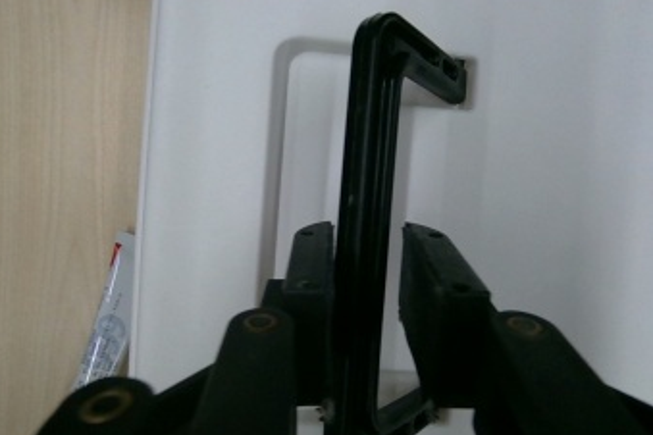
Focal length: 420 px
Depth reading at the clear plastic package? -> around 23.7 cm
